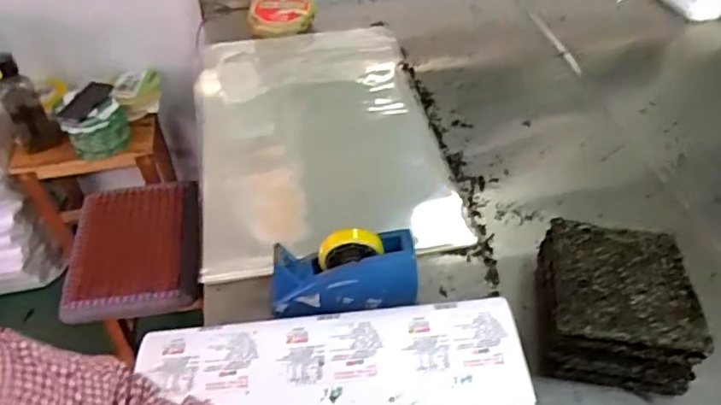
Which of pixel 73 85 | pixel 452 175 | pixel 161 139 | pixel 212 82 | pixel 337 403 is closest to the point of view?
pixel 337 403

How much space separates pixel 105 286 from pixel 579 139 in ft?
3.172

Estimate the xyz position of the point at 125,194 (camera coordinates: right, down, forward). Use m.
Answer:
(-0.498, -0.017, 1.295)

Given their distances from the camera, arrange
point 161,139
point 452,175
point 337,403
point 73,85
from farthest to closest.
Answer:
point 161,139 > point 73,85 > point 452,175 > point 337,403

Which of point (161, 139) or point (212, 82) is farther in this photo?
point (161, 139)

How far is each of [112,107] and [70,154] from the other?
158 mm

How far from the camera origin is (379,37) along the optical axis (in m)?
1.436

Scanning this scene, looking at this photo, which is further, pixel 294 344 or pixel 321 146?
pixel 321 146

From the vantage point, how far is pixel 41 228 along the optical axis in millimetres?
1628

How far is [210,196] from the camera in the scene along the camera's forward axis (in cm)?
143.1

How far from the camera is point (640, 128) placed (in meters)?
1.194

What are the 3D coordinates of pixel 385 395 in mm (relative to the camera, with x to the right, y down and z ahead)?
(30, 229, 729)

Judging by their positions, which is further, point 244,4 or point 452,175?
point 244,4

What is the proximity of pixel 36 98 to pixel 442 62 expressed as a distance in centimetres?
97.3

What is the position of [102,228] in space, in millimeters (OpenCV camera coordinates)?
(-536, 54, 1272)

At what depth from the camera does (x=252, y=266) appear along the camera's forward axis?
90.2 cm

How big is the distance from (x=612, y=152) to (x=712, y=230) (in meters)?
0.228

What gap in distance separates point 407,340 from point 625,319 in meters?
0.265

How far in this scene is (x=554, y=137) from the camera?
1.153 m

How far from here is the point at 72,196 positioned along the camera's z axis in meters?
1.815

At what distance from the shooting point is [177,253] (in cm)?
122.5

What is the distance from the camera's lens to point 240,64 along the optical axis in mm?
1477

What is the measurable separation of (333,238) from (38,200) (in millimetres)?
1088
